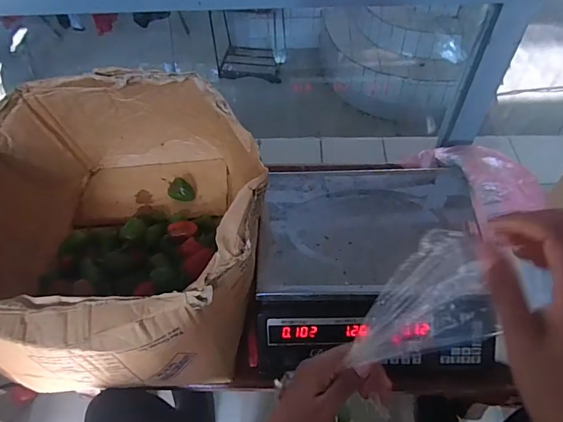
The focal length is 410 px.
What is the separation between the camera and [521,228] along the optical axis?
24.8 cm

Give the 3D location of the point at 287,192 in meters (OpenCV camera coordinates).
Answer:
(0.010, -0.031, 0.678)

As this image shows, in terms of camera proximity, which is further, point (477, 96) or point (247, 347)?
point (477, 96)

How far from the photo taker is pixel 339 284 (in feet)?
1.934

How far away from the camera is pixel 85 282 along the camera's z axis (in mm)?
648

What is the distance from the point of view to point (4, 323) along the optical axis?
17.46 inches

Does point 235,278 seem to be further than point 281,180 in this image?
No

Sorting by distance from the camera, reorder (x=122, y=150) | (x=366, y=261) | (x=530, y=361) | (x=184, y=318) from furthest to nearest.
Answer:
(x=122, y=150)
(x=366, y=261)
(x=184, y=318)
(x=530, y=361)

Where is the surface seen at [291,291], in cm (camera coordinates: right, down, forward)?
(1.4, 11.5, 58.6)

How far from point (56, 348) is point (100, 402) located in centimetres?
19.7

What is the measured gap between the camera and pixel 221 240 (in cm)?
50.7

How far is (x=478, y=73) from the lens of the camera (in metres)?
0.682

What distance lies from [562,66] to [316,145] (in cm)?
122.2

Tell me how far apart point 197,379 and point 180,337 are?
4.59 inches

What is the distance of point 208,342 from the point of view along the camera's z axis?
517 millimetres

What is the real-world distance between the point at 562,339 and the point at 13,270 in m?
0.711

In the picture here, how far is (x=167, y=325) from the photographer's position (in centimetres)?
46.9

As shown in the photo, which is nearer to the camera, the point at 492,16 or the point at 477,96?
the point at 492,16

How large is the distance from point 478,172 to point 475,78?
0.551 feet

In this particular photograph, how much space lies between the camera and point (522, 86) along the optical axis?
5.226 feet

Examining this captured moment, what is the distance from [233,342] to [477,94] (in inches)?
22.74

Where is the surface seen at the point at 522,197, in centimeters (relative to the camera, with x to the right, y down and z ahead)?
(43.3, -2.4, 73.8)

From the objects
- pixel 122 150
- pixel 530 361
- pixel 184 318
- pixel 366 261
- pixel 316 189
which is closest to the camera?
pixel 530 361
